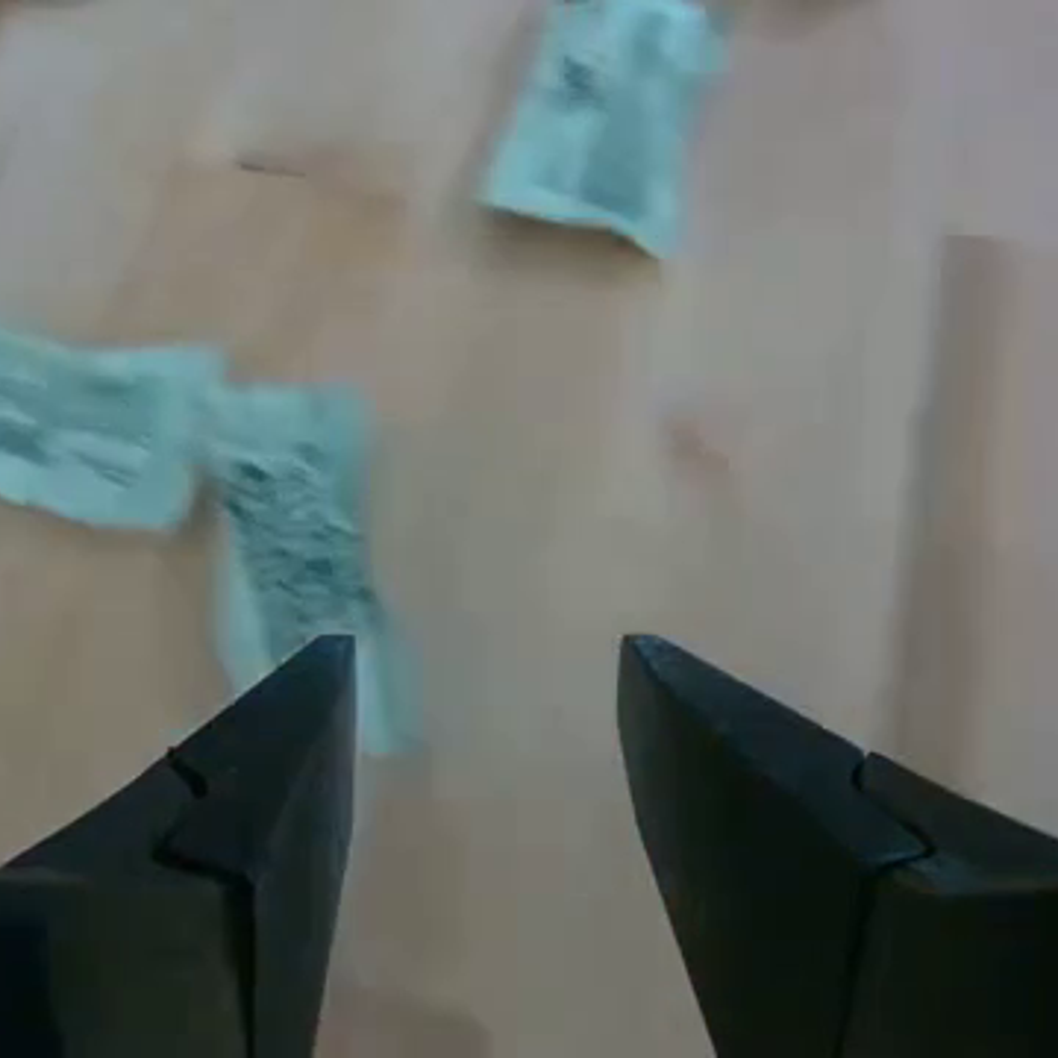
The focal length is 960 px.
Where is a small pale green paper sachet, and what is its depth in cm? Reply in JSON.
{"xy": [630, 57], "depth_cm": 16.8}
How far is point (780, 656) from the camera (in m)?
0.138
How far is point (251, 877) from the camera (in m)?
0.060
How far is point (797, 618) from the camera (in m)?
0.140
